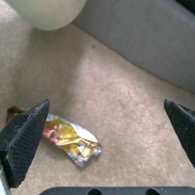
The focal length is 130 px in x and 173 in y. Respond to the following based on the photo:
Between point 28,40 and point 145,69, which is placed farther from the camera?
point 145,69

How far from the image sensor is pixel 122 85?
453mm

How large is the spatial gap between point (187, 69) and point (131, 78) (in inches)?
8.56

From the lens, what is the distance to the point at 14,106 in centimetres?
29.4

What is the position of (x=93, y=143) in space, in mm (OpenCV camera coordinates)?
(-9, 82, 311)

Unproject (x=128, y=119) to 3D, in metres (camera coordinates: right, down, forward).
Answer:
(0.093, 0.050, 0.401)

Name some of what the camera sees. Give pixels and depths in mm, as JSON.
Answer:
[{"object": "yellow snack wrapper", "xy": [70, 137], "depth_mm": 293}]

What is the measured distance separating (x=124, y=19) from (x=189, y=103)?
38.2cm

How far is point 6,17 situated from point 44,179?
0.374 m

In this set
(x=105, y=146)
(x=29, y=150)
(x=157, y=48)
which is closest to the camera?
(x=29, y=150)

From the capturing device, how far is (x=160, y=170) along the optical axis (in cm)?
37.2

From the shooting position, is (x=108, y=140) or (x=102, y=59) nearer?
(x=108, y=140)

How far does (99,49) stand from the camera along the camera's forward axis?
0.483m

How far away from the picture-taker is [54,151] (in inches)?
11.59

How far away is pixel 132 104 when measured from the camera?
0.434 meters

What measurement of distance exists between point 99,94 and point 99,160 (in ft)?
0.478

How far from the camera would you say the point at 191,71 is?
19.82 inches

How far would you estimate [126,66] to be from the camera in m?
0.500
